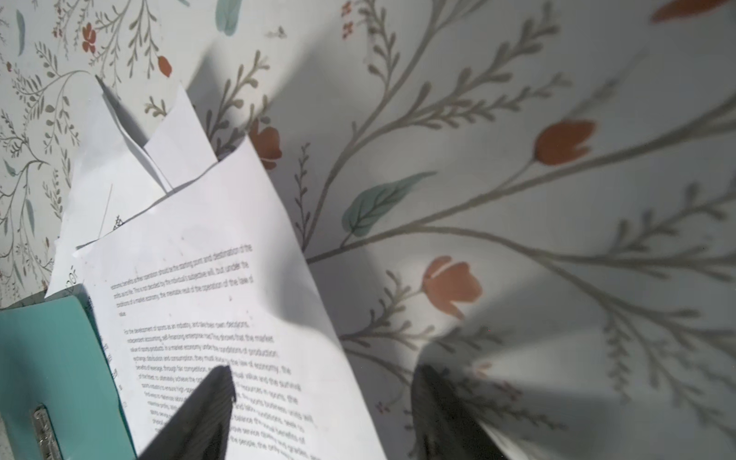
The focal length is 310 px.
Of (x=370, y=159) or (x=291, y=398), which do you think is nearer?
(x=370, y=159)

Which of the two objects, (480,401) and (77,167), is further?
(77,167)

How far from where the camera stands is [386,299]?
100 mm

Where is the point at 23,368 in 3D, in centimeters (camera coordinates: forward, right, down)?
(31.5, -39.6, 15.1)

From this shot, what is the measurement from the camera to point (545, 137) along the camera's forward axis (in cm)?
7.4

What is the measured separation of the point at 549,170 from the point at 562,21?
29 mm

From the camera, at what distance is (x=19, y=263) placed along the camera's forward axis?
0.844 feet

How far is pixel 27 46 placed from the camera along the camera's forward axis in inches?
6.50

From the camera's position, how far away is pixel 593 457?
8.8cm

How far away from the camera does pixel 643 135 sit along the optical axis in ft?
0.224

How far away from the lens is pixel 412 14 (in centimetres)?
7.8

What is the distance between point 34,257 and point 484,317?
352 millimetres

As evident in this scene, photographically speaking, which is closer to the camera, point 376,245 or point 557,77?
point 557,77

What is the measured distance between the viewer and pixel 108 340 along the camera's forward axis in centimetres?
19.3

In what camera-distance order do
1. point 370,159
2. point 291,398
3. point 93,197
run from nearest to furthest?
point 370,159
point 291,398
point 93,197

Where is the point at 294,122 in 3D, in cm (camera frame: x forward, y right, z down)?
(9.8, -2.5, -3.3)

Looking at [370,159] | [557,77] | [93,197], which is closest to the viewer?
[557,77]

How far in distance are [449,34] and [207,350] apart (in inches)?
6.06

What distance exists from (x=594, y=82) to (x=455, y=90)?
2.6cm

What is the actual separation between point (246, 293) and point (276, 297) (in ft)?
0.052

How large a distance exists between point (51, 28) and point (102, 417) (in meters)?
0.263

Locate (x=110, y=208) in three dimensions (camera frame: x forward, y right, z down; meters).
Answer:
(0.156, -0.145, -0.011)

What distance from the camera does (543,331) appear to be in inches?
3.34
